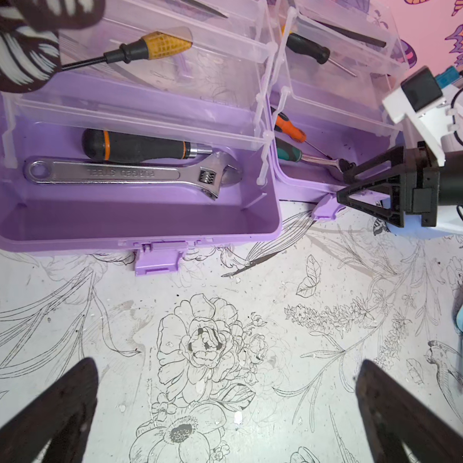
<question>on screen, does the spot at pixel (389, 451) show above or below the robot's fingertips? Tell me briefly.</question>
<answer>The spot at pixel (389, 451) appears below the robot's fingertips in the image.</answer>
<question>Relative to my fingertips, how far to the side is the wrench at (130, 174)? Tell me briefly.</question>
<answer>Something like 4.5 in to the left.</answer>
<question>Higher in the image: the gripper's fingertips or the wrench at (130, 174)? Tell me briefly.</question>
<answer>The wrench at (130, 174) is higher in the image.</answer>
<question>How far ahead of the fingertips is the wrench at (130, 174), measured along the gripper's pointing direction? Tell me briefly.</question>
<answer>9.3 in.</answer>
